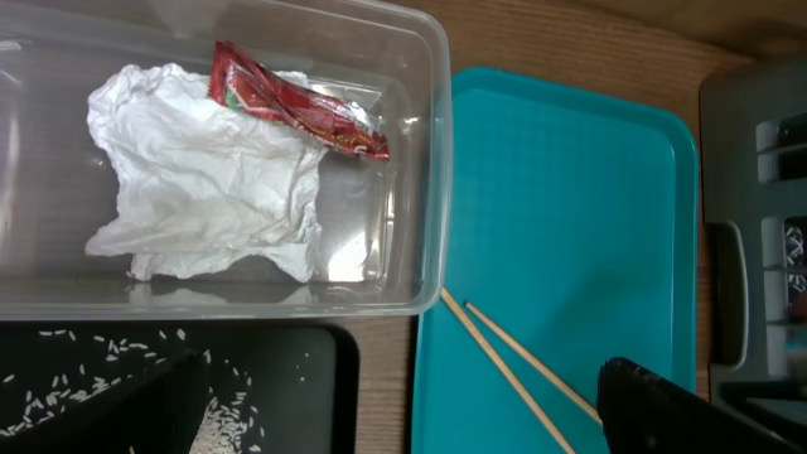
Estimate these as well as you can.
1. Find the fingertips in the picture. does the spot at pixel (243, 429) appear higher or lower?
lower
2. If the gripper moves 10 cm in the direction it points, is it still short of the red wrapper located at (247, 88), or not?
yep
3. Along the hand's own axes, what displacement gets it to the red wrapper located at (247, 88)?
left: 10.9 cm, up: 3.5 cm, forward: 22.5 cm
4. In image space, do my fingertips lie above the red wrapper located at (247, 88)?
nope
